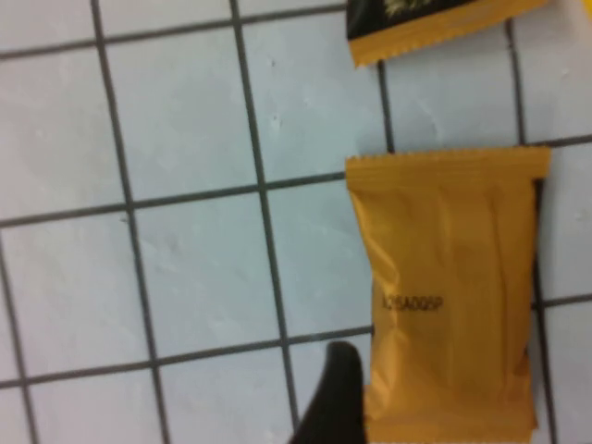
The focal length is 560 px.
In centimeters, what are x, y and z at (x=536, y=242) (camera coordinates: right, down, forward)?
(7.5, 0.2, 17.5)

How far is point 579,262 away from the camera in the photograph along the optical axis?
0.176m

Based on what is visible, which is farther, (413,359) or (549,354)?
(549,354)

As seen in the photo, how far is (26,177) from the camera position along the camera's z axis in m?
0.165

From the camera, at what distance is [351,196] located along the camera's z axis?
0.160 meters

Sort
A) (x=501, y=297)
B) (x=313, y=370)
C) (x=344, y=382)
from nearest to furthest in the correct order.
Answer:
(x=344, y=382)
(x=501, y=297)
(x=313, y=370)

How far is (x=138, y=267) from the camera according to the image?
0.169 metres

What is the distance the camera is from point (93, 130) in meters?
0.165

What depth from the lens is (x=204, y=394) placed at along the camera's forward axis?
0.173 m

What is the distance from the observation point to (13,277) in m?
0.167

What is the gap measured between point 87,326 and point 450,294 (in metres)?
0.106

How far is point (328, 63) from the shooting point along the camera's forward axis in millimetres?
167

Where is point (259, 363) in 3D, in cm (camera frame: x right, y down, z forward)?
(-1.1, 4.0, 17.3)

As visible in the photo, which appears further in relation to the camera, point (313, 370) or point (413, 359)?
point (313, 370)

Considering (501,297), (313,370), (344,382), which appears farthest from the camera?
(313,370)

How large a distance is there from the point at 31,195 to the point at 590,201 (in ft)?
0.552

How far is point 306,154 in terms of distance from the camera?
0.169 meters

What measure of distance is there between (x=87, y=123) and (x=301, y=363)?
0.315ft

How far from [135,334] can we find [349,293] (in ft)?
0.217

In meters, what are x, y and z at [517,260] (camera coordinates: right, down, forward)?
(0.061, 0.007, 0.155)

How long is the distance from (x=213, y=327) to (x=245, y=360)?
1.4 centimetres

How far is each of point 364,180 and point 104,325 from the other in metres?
0.089
